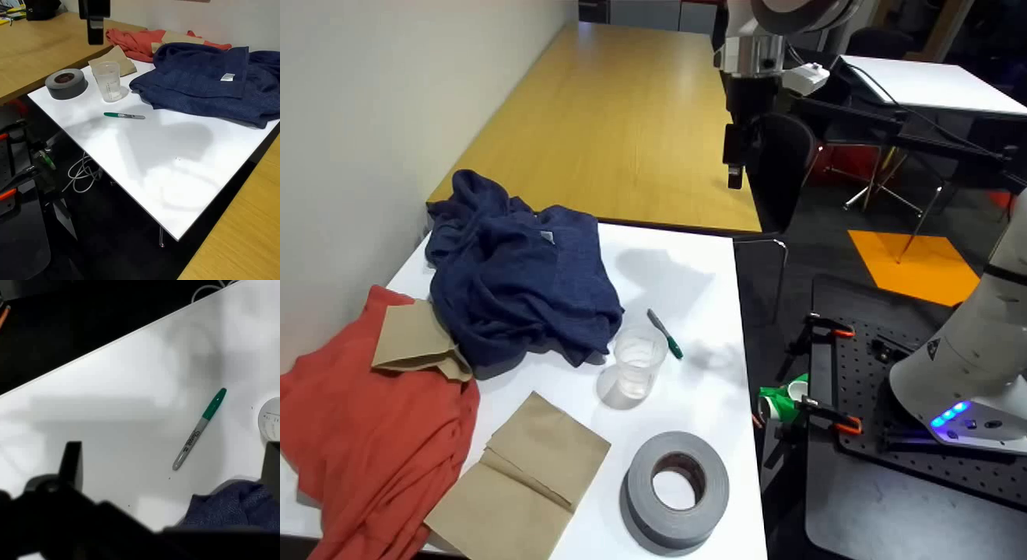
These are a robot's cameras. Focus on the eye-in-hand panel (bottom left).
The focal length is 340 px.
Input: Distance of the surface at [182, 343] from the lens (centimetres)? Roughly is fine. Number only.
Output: 47
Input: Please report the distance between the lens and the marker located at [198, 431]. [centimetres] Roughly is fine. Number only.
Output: 48
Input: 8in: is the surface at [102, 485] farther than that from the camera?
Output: Yes.
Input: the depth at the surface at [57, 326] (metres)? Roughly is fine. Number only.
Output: 1.14
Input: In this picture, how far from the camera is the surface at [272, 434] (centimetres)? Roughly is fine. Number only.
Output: 47
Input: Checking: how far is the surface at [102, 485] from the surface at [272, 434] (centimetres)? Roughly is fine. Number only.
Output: 24
